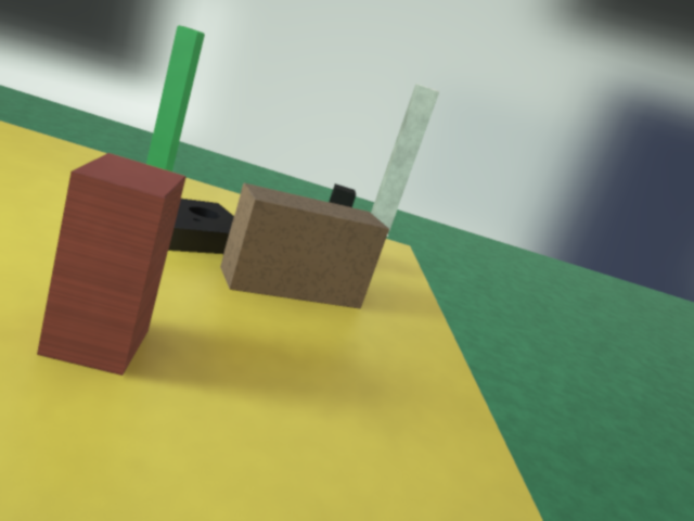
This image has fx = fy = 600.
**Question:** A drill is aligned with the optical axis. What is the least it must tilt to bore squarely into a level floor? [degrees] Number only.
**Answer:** 73

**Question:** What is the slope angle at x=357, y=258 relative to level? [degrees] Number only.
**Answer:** 90

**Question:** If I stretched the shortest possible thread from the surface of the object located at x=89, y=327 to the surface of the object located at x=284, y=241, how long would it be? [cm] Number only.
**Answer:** 12.0

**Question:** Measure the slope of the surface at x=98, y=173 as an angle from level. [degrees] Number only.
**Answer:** 2

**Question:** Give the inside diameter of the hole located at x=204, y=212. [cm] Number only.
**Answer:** 3.4

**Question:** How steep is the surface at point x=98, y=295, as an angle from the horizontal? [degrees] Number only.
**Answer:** 90

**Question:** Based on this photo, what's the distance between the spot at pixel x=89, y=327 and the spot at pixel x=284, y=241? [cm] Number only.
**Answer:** 21.4

